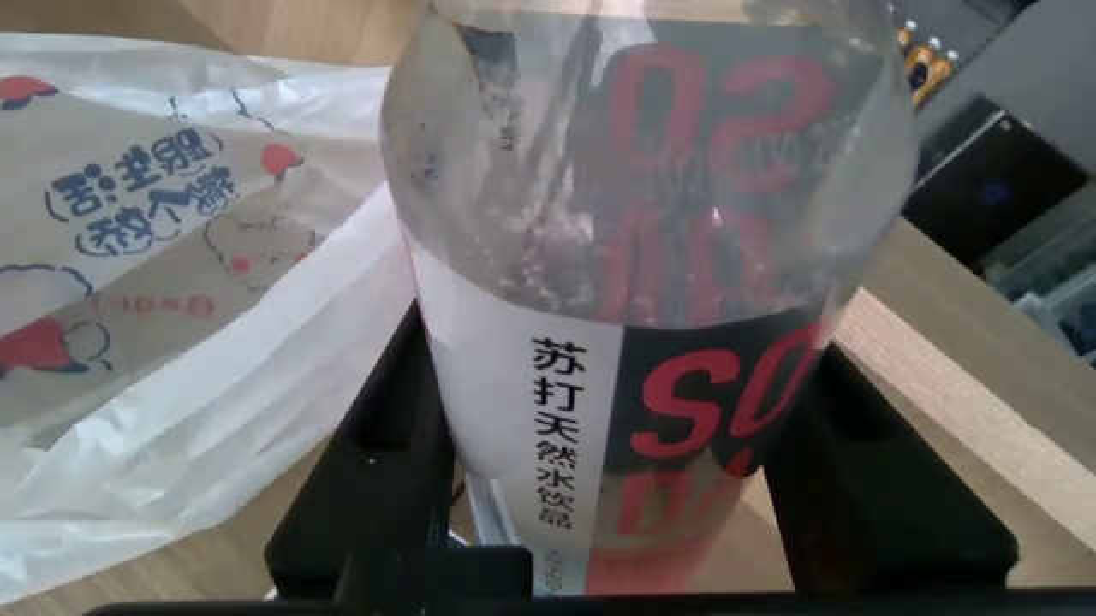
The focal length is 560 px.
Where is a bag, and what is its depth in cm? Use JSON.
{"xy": [208, 290], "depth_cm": 37.5}
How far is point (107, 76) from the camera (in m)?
0.29
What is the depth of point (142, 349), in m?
0.34
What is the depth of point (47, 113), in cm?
29.5
